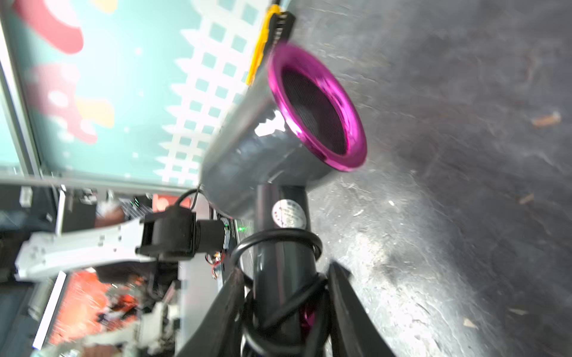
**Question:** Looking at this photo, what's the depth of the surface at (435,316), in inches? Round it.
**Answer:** Estimated at 5 in.

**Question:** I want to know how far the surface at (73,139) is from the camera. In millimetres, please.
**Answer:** About 503 mm.

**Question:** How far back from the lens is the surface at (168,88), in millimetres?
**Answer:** Somewhere near 482 mm.

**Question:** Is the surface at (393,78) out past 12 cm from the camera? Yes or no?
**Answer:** Yes.

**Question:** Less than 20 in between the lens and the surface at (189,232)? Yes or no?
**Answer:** Yes.

